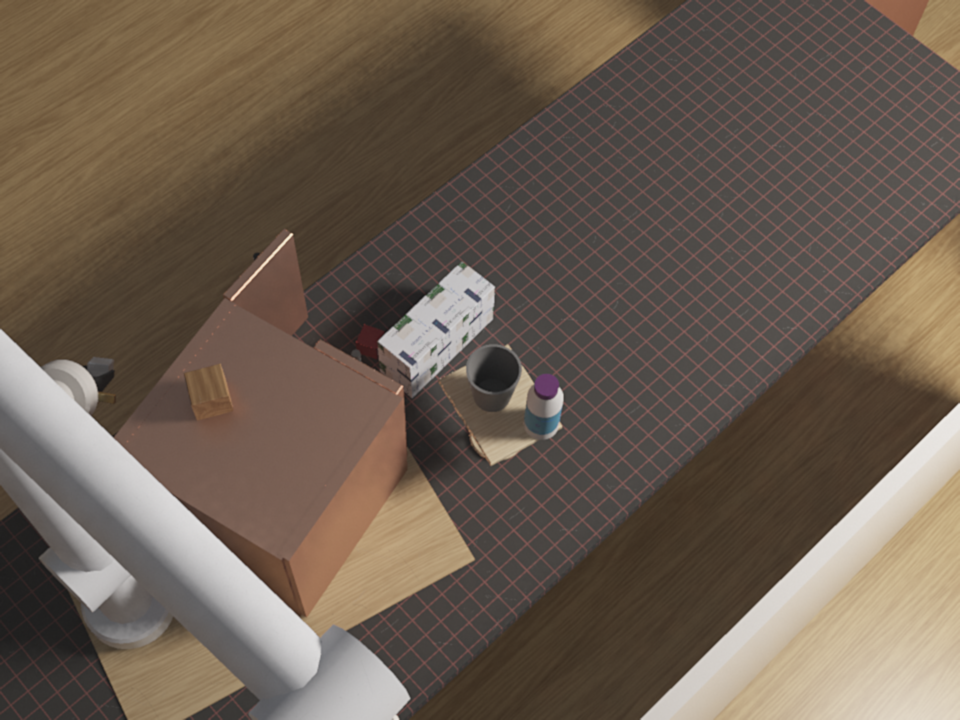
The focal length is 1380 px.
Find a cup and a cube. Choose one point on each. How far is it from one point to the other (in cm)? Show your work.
Cup: at (493, 376), depth ≈ 180.1 cm
Cube: at (369, 341), depth ≈ 191.9 cm
Gap across the image ≈ 17.8 cm
Depth gap = 191.9 - 180.1 = 11.8 cm
Total distance = √(gap across the image² + depth gap²) = √(17.8² + 11.8²) = 21.4 cm
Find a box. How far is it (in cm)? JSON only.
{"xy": [436, 329], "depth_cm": 186.0}
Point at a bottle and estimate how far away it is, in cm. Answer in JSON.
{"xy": [543, 407], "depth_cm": 169.4}
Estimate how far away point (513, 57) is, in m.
3.109
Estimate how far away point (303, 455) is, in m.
1.626
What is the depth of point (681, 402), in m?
1.921
